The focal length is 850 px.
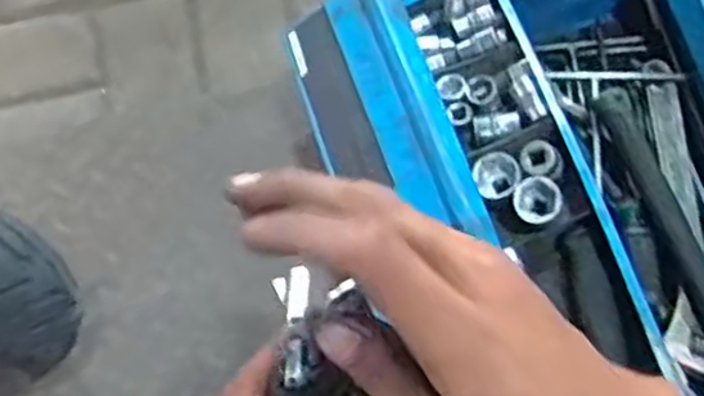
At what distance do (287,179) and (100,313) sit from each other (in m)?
0.617

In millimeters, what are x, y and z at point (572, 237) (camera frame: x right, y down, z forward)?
(187, 33, 696)

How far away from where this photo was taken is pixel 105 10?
1.011 metres

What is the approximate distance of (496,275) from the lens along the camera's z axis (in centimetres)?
28.7

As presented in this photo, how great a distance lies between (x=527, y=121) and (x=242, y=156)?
32.0 centimetres

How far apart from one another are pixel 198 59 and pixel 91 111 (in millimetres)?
127

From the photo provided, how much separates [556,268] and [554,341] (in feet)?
1.427

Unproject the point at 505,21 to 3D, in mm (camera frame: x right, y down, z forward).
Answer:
(144, -164, 774)

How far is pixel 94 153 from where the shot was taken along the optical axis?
934 millimetres

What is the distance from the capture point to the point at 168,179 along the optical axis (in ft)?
3.015

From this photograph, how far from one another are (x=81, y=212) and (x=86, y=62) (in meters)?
0.188

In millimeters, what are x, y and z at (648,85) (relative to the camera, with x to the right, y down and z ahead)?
(307, -116, 842)

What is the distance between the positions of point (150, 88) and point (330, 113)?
29.3 cm

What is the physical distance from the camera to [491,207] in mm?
728

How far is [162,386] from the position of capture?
0.827 meters

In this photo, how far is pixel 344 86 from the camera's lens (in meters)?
0.761

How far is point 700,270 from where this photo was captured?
74.7 centimetres

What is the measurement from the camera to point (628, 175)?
0.782 metres
